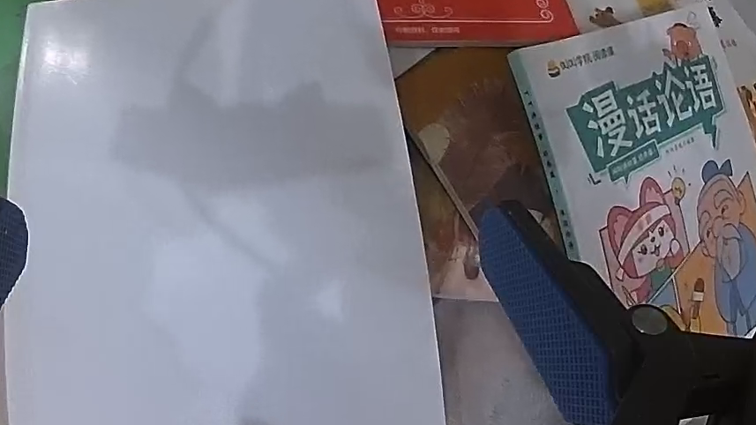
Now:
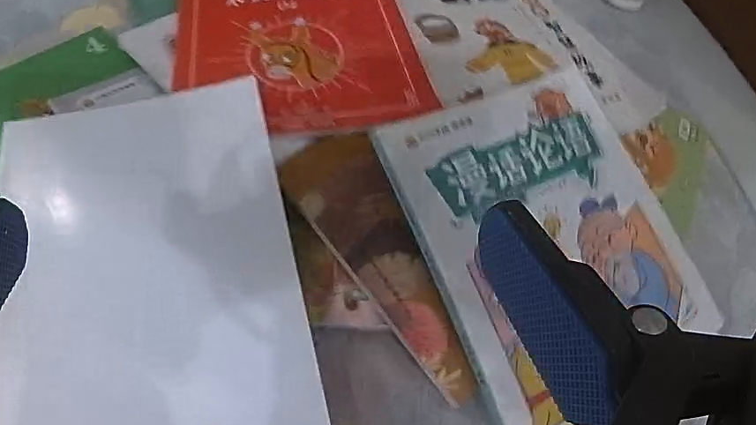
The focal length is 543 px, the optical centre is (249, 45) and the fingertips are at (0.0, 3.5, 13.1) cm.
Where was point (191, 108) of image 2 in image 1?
out of view
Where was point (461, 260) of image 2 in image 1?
[594, 226]
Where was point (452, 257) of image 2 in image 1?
[587, 221]
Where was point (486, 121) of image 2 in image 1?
[625, 54]
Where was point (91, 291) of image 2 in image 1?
[140, 241]
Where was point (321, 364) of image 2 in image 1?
[441, 348]
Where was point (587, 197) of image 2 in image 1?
[709, 159]
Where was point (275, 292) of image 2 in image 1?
[379, 249]
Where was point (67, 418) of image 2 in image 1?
[109, 409]
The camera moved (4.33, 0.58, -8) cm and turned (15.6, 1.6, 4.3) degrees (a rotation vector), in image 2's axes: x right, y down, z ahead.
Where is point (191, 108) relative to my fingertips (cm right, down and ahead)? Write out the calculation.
Match in image 1: out of view, so can't triangulate
Estimated depth ≈ 32.3 cm
Right of the camera = (x - centre x) × depth / focal length = (191 - 249) × 32.3 / 543 = -3.5 cm
Down from the camera = (y - centre y) × depth / focal length = (108 - 45) × 32.3 / 543 = 3.7 cm
From the fingertips = (right, down, depth) - fingertips = (-3.5, 3.7, 32.3) - (0.0, 3.5, 13.1) = (-3.5, 0.2, 19.2) cm
Would the fingertips close on that exact spot? no
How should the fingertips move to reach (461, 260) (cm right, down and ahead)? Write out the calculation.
Match in image 1: (594, 226)
Lens distortion: too large to triangulate
Estimated depth ≈ 25.1 cm
Right of the camera ≈ 11.1 cm
Down from the camera ≈ 11.2 cm
From the fingertips = (right, down, depth) - fingertips = (11.1, 11.2, 25.1) - (0.0, 3.5, 13.1) = (11.1, 7.7, 12.0) cm
Would the fingertips close on that exact spot? no
